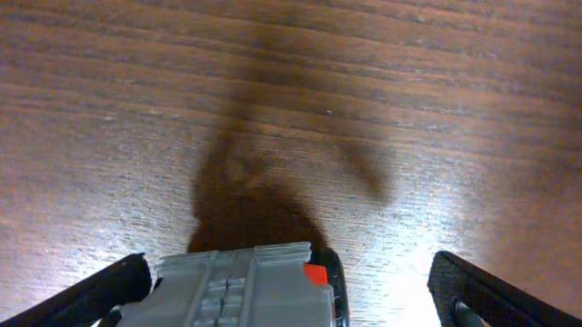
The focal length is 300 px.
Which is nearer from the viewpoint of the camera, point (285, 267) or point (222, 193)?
point (285, 267)

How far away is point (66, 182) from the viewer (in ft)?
0.365

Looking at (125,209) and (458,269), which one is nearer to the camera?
(458,269)

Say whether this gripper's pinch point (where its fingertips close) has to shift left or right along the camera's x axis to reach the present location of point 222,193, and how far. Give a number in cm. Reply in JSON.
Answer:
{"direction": "left", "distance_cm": 2.6}

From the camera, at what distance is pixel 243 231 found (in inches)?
4.63

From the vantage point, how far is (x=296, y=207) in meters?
0.114

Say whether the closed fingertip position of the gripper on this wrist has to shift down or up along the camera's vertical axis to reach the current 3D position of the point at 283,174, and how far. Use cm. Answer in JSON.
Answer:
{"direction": "up", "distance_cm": 3.0}

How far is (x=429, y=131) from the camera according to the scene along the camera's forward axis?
4.15 inches

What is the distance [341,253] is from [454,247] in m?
0.046

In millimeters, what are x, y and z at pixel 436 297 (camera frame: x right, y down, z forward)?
(46, 42, 93)

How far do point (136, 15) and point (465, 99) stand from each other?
11.3 cm

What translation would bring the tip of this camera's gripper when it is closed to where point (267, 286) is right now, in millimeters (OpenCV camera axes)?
(-5, -3, -20)

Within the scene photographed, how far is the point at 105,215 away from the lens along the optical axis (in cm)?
11.5

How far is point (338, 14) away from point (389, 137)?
45 millimetres

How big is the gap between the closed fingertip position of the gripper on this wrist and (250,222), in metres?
0.028

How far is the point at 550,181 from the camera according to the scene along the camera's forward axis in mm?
111

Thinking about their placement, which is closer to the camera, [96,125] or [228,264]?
[228,264]

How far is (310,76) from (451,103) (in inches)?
1.97

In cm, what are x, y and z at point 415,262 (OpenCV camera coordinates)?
(5.1, 4.1, 12.2)

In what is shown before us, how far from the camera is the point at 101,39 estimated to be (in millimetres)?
96

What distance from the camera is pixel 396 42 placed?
0.096 metres

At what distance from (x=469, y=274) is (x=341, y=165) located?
52 mm

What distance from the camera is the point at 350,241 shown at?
11.9 centimetres

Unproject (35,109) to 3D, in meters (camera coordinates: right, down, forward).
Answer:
(-0.090, -0.019, 0.103)

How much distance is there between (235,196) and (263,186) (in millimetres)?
12
